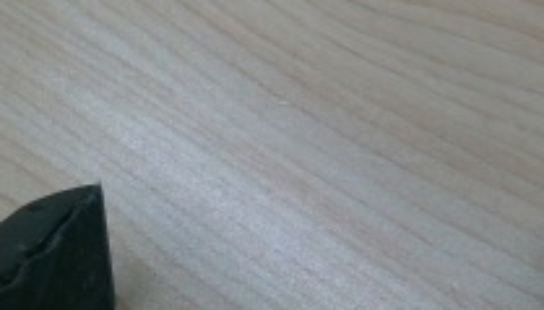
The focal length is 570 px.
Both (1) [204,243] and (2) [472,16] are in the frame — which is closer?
(1) [204,243]

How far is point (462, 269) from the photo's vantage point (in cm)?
9.8

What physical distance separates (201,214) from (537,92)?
0.07 meters

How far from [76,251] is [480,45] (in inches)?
3.63

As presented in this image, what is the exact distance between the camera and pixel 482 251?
0.10 meters

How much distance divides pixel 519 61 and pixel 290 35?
50 millimetres

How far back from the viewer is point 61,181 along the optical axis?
0.371 feet

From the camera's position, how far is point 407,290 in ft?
0.32

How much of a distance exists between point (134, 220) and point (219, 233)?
1.7cm

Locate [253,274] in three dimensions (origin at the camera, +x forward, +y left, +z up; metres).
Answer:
(0.100, 0.003, -0.021)

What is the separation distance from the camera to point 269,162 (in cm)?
11.1

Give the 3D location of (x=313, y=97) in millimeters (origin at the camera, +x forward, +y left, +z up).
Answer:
(118, -9, 12)

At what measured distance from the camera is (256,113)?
4.62 inches

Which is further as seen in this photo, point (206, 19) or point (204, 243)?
point (206, 19)

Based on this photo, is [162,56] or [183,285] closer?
[183,285]

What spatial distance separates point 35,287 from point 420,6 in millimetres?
100

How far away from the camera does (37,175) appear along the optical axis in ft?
0.37

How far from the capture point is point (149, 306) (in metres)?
0.10

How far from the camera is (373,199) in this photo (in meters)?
0.11

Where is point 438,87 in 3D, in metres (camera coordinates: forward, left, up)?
(0.117, -0.035, 0.014)

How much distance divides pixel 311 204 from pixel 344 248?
0.035ft
